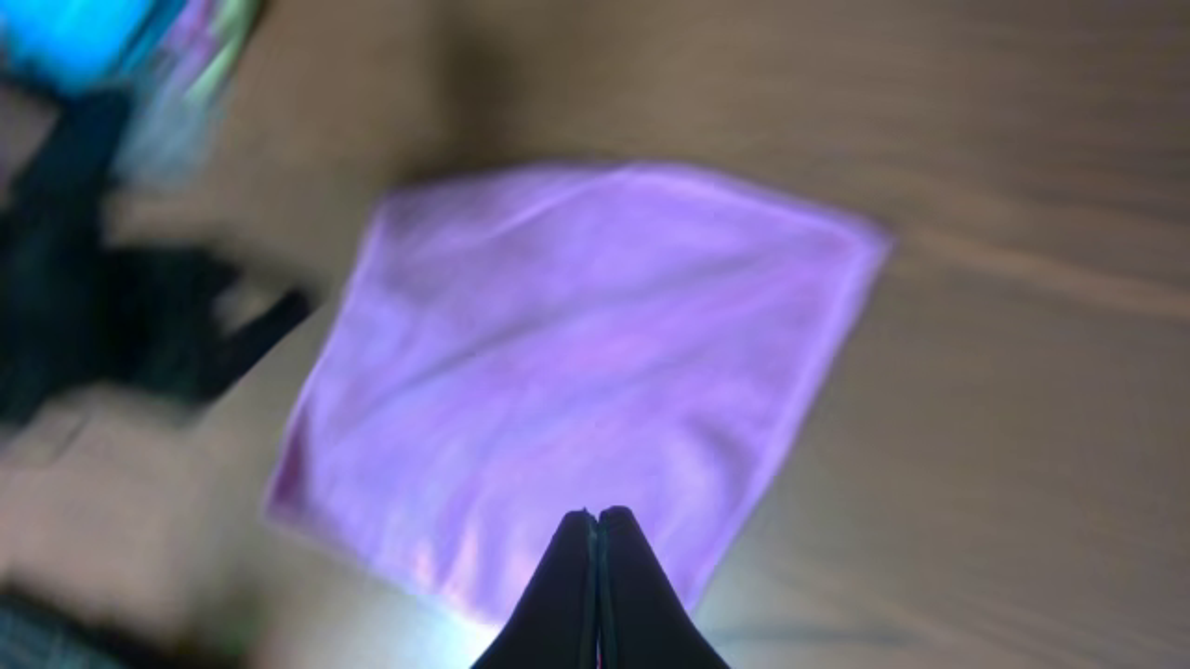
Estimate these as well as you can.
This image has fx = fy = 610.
1. Tell me if the cloth at (597, 316) would slide into a 370 millimetres opening without touching the sides. Write 1 for yes and 0 for no.
1
2. Looking at this photo, what's the depth of the cloth at (597, 316)? (in mm)
351
